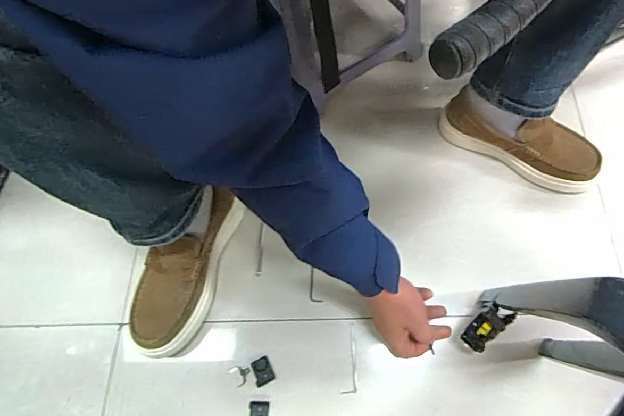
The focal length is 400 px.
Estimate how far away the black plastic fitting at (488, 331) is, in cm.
51.4
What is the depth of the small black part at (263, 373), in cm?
56.9
